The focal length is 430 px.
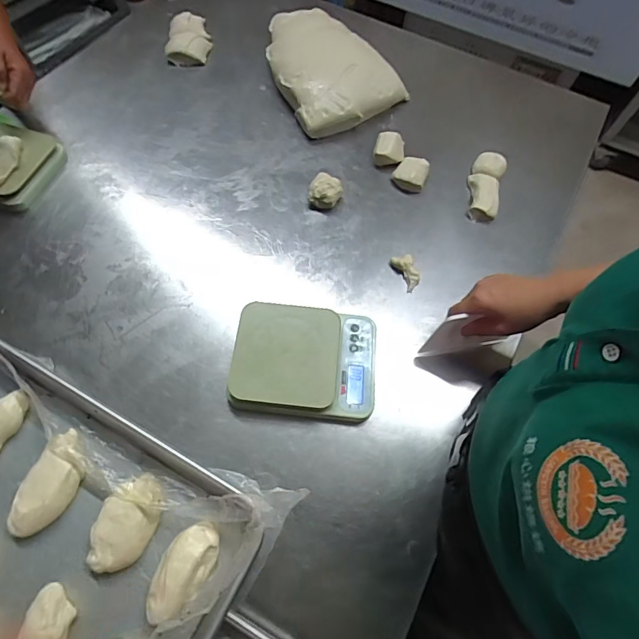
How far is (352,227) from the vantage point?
687 millimetres

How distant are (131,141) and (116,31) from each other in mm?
354

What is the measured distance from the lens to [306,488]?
50.9 cm

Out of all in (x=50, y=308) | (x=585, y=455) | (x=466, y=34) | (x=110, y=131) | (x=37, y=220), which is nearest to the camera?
(x=585, y=455)

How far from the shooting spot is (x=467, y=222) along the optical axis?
685mm

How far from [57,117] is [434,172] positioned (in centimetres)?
71.8

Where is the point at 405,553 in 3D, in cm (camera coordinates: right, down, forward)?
(10.0, 27.6, 52.3)

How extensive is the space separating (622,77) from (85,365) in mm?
2024

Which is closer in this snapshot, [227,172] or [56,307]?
[56,307]

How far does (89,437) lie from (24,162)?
1.751ft

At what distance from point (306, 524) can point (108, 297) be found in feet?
1.396

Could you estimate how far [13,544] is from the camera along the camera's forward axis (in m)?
0.393

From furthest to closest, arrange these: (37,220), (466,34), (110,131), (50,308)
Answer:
(466,34) → (110,131) → (37,220) → (50,308)

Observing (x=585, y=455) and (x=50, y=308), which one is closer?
(x=585, y=455)

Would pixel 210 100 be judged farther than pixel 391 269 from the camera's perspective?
Yes

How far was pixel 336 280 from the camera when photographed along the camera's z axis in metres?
0.666

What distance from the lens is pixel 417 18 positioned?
1.650 m

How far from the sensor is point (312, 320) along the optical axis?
61.3 centimetres

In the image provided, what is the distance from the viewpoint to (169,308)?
2.073 ft

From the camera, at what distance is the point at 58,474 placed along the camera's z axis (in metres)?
0.423

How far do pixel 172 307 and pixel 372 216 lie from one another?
0.349m

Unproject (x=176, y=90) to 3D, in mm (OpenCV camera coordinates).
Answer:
(-287, -460, 831)

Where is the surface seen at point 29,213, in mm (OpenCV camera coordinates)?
(-492, -180, 701)
